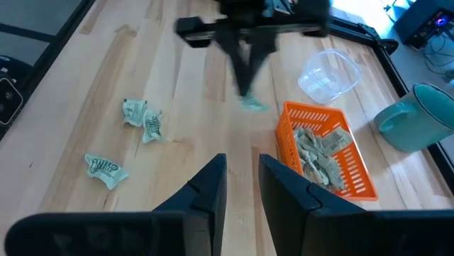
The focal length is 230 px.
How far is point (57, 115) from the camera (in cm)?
30.3
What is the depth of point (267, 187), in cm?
9.1
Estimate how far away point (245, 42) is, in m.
0.284
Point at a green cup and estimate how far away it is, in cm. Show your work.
Location: (415, 121)
Endpoints: (402, 97), (437, 141)
Span in pixels = √((437 − 402)² + (141 − 97)²) = 56 px
Actual span ≈ 9.8 cm
Depth = focal length × actual span ÷ span in pixels = 230 × 9.8 ÷ 56 = 40.2 cm
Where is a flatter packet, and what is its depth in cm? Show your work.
Location: (104, 170)
Endpoints: (84, 158), (119, 181)
Span in pixels = √((119 − 84)² + (181 − 158)²) = 42 px
Actual span ≈ 5.3 cm
Depth = focal length × actual span ÷ span in pixels = 230 × 5.3 ÷ 42 = 29.0 cm
